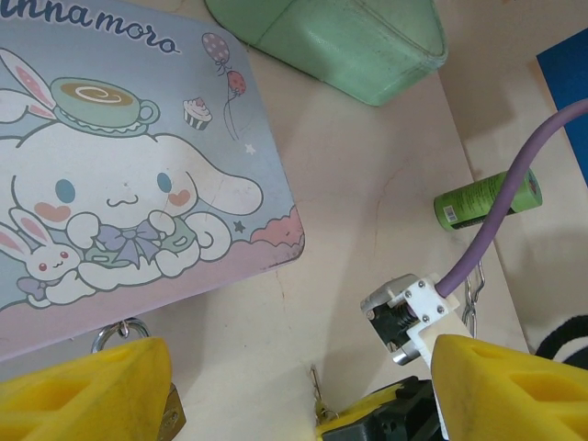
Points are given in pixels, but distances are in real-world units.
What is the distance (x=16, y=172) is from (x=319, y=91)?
300 mm

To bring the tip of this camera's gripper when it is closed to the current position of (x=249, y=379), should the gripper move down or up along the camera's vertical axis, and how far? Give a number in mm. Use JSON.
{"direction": "down", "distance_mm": 65}

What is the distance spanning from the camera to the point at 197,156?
6.17 inches

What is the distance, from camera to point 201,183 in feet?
0.508

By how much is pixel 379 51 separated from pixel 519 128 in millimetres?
414

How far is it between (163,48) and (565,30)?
26.56 inches

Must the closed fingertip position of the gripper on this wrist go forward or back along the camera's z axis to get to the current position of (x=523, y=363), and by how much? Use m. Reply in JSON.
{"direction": "back", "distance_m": 0.021}

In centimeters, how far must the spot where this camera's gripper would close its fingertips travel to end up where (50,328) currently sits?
7.4

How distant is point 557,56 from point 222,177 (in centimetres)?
66.1

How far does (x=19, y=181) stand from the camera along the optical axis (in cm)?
11.1

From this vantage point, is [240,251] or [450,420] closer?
[450,420]

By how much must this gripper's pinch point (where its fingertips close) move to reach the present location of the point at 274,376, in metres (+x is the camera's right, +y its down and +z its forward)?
(-0.015, 0.068, 0.142)

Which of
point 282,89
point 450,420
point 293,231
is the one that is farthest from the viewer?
point 282,89

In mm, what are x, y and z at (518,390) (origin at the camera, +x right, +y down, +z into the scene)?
(39, 30, 63)

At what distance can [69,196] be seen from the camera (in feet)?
0.390

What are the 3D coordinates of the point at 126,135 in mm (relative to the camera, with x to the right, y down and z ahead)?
(-65, -32, 138)

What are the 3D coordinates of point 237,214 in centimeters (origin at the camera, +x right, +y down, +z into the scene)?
(-2.6, -0.2, 16.2)

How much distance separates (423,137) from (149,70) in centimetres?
43.0

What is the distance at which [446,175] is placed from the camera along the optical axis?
0.518m

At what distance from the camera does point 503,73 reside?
63.1cm

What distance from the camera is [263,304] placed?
0.246 m

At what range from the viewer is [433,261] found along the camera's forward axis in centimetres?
41.8

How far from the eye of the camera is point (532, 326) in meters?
0.603

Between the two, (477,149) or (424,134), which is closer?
(424,134)

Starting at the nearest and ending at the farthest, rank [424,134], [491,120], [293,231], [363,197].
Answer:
[293,231]
[363,197]
[424,134]
[491,120]

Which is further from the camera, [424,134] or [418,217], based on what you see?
[424,134]

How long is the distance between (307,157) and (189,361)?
19.4 cm
